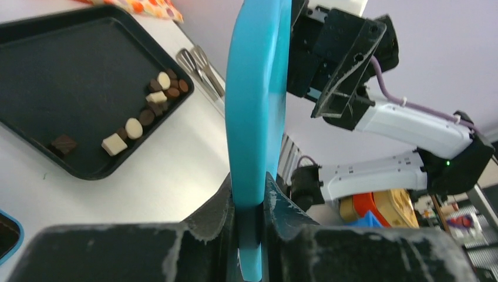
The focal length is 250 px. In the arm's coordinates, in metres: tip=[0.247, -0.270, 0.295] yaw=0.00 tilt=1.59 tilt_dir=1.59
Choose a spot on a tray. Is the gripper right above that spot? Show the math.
Tray: at (81, 57)
Where the gripper would land: (92, 269)
Offset right in the image ≈ -0.141 m
Offset up in the image ≈ 0.312 m
Image right, in the arm's axes = (cos(yaw), sin(yaw)) = (cos(0.00), sin(0.00)) = (1.000, 0.000)
Image up, in the arm's axes = (-sin(yaw), cos(yaw)) = (0.000, 1.000)
Move = offset right × image right + offset up × image up = -0.141 × (1.000, 0.000) + 0.312 × (0.000, 1.000) = (-0.141, 0.312) m
Target = tip + move = (0.247, -0.270) + (-0.141, 0.312) = (0.106, 0.042) m
Length of the move = √((-0.141)² + 0.312²) = 0.342 m
Lined up (within 0.02 m)? 0.342 ≥ 0.02, so no
